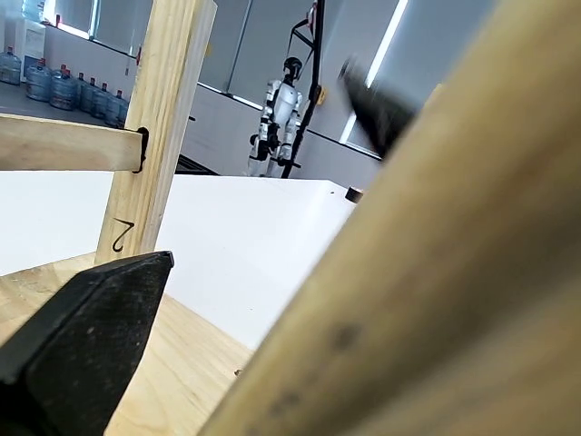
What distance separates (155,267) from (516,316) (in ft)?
0.29

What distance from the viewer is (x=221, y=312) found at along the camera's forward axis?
0.27 metres

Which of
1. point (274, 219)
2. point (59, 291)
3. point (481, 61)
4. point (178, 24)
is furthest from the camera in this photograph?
point (274, 219)

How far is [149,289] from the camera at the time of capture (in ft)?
0.27

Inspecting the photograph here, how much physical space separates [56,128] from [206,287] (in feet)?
0.70

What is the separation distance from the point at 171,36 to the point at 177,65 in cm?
1.3

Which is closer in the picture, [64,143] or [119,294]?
[119,294]

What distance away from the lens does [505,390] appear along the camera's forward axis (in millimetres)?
40

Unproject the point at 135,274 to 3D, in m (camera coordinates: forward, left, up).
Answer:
(0.076, 0.042, -0.010)

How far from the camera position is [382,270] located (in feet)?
0.12

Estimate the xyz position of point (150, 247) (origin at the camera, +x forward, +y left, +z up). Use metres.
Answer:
(0.165, 0.084, -0.005)

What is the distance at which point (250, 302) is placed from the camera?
0.31m

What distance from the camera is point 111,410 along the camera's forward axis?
0.07 metres

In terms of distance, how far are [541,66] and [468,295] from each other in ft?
0.08

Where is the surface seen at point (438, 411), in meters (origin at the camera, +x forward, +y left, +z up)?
(0.044, -0.024, -0.028)

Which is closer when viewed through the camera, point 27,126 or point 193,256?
point 27,126

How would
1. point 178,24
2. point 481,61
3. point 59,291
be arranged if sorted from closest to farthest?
point 481,61 → point 59,291 → point 178,24

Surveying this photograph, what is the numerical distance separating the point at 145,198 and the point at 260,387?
153 mm

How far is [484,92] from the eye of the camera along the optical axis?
30mm

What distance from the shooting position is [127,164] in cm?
15.1

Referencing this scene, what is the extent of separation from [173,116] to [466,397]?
0.17 m

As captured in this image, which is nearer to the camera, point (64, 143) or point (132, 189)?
point (64, 143)

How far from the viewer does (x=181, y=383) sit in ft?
0.54
